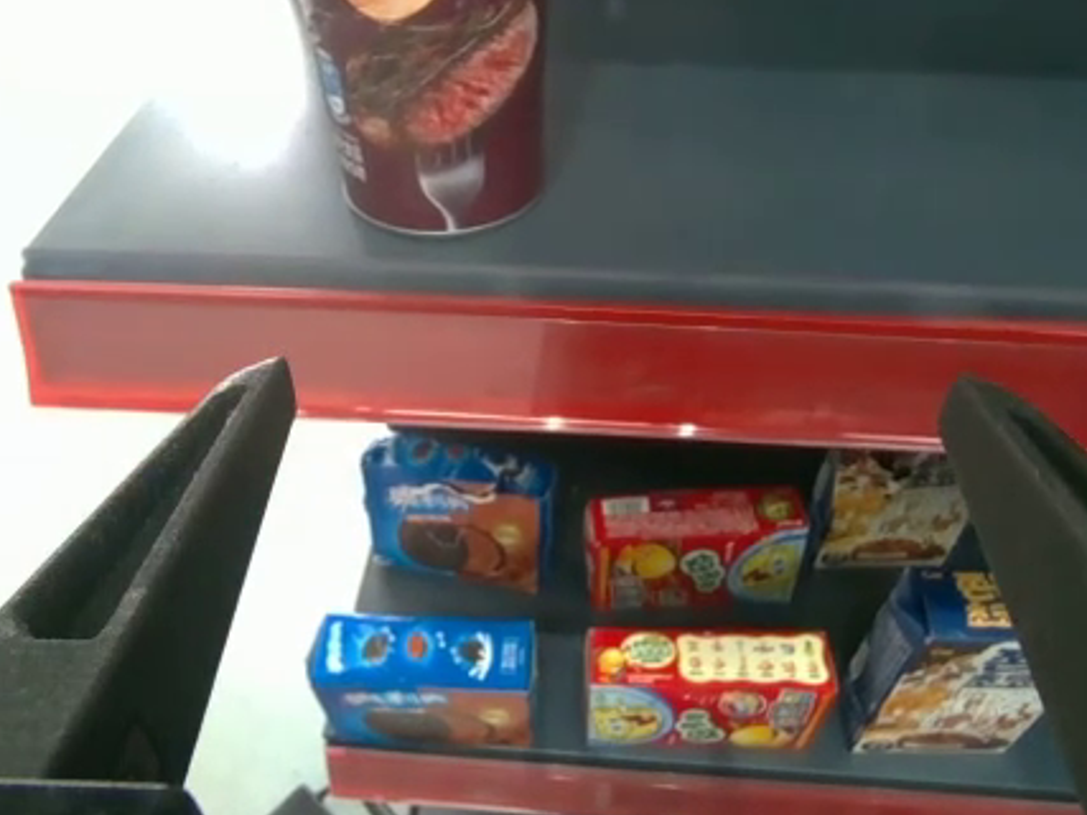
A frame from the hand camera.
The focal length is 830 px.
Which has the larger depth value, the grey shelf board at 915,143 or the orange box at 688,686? the orange box
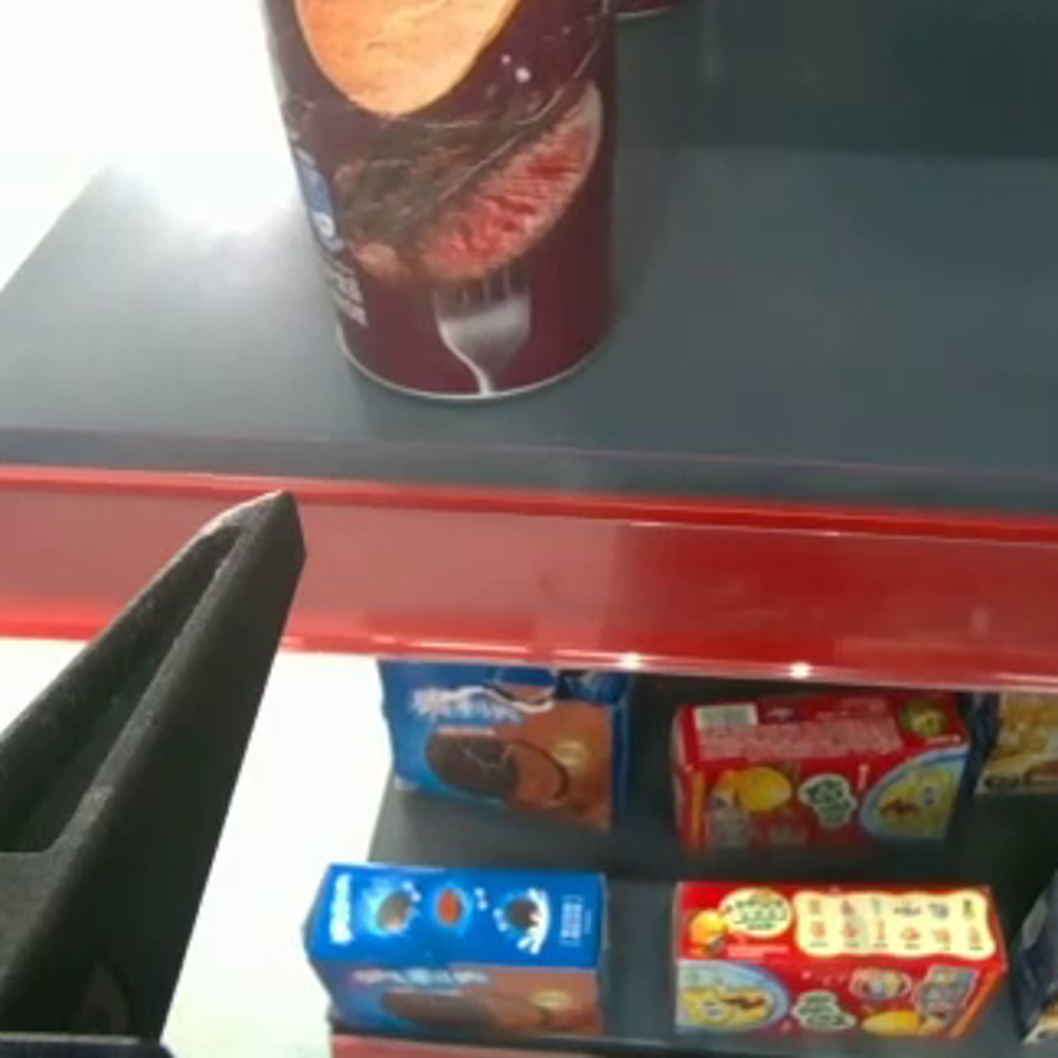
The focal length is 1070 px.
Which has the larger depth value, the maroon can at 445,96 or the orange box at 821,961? the orange box
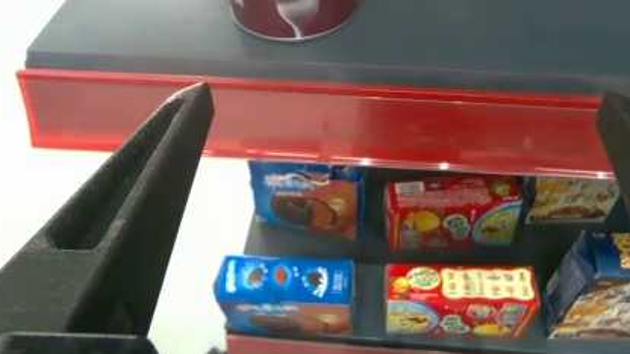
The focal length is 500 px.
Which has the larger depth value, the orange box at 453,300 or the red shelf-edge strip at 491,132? the orange box
